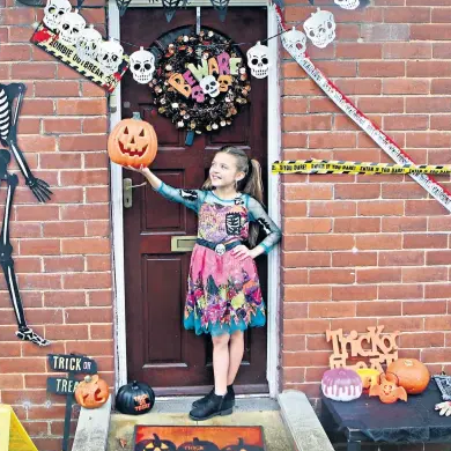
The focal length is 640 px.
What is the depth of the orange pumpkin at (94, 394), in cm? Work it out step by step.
Edge pixels: (74, 391), (109, 391)
Physical size ≈ 22.2 cm
Apparent size = 109 - 74 = 35 px
Distance = focal length × physical size / apparent size = 640 × 22.2 / 35 = 405.9 cm
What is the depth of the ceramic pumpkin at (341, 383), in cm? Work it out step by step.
Edge pixels: (321, 384), (362, 384)
Physical size ≈ 26.4 cm
Apparent size = 362 - 321 = 41 px
Distance = focal length × physical size / apparent size = 640 × 26.4 / 41 = 412.1 cm
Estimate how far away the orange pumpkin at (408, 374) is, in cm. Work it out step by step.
Edge pixels: (393, 361), (424, 390)
Physical size ≈ 27.3 cm
Apparent size = √((424 - 393)² + (390 - 361)²) = 42 px
Distance = focal length × physical size / apparent size = 640 × 27.3 / 42 = 416.0 cm
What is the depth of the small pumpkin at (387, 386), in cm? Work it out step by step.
Edge pixels: (368, 392), (407, 392)
Physical size ≈ 24.3 cm
Apparent size = 407 - 368 = 39 px
Distance = focal length × physical size / apparent size = 640 × 24.3 / 39 = 398.8 cm
